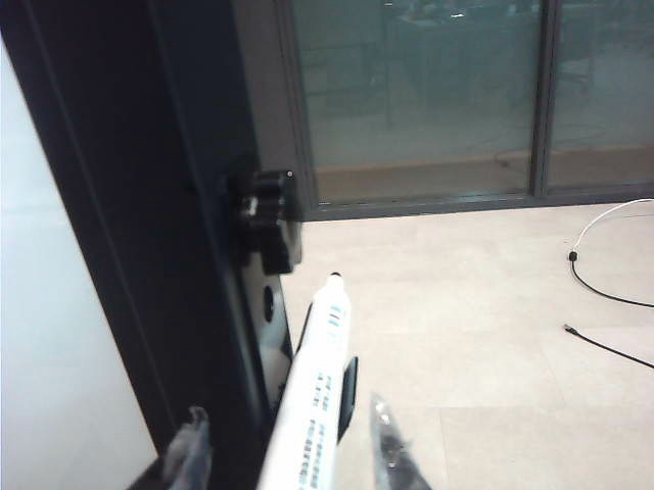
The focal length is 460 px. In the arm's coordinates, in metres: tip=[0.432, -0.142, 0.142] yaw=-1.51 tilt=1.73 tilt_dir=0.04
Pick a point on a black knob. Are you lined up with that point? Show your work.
Black knob: at (261, 199)
Spot straight below the gripper: (292, 442)
Gap right in the picture ≈ 0.000 m
Gap up in the picture ≈ 0.009 m
Picture right, in the arm's axes = (cos(yaw), sin(yaw)) = (cos(-1.51), sin(-1.51)) = (0.061, -0.998)
Picture up, in the arm's axes = (-sin(yaw), cos(yaw)) = (0.998, 0.061)
Move = gap right × picture right + gap up × picture up = 0.000 × (0.061, -0.998) + 0.009 × (0.998, 0.061) = (0.009, 0.001) m
Goal = tip + move = (0.432, -0.142) + (0.009, 0.001) = (0.441, -0.141) m
Length of the move = √(0.009² + 0.001²) = 0.009 m
Lined up (within 0.02 m)? 0.009 < 0.02, so yes
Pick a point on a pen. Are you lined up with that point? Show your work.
Pen: at (312, 398)
Spot straight below the gripper: (292, 442)
Gap right in the picture ≈ 0.003 m
Gap up in the picture ≈ 0.014 m
Picture right, in the arm's axes = (cos(yaw), sin(yaw)) = (cos(-1.51), sin(-1.51)) = (0.061, -0.998)
Picture up, in the arm's axes = (-sin(yaw), cos(yaw)) = (0.998, 0.061)
Move = gap right × picture right + gap up × picture up = 0.003 × (0.061, -0.998) + 0.014 × (0.998, 0.061) = (0.014, -0.002) m
Goal = tip + move = (0.432, -0.142) + (0.014, -0.002) = (0.446, -0.144) m
Length of the move = √(0.014² + (-0.002)²) = 0.014 m
Lined up (within 0.02 m)? 0.014 < 0.02, so yes
